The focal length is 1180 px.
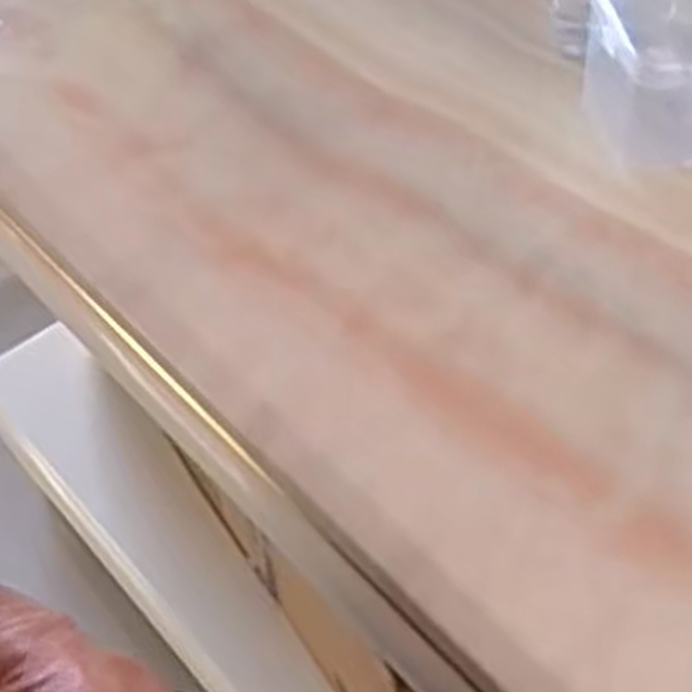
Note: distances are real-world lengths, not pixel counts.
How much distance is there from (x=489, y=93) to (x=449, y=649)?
1.030 feet

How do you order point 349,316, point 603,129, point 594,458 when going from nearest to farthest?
point 594,458 → point 349,316 → point 603,129

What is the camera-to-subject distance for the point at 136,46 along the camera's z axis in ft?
2.217

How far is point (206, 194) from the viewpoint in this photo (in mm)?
580

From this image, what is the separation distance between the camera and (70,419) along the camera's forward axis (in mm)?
935

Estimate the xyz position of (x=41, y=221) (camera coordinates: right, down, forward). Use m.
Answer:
(-0.153, -0.063, 0.578)

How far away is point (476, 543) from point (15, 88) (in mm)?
373

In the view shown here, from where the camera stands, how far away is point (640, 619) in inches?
16.94

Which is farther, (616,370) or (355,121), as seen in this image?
(355,121)

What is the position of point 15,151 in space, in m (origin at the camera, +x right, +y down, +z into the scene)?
(-0.178, -0.105, 0.615)

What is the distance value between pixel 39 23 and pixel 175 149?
0.169 metres

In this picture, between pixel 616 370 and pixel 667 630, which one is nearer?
pixel 667 630

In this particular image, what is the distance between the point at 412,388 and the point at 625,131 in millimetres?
192

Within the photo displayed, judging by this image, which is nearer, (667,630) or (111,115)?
(667,630)

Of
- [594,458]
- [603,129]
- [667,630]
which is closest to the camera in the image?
[667,630]

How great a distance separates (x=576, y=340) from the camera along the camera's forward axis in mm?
515

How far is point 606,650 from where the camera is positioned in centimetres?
42.2

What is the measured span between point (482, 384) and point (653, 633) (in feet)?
0.404

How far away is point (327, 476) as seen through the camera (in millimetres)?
470

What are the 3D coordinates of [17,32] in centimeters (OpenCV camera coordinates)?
(-20.1, -19.2, 69.7)

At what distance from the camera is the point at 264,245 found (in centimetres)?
55.6

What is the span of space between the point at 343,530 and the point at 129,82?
31.2cm

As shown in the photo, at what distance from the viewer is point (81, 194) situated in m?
0.580
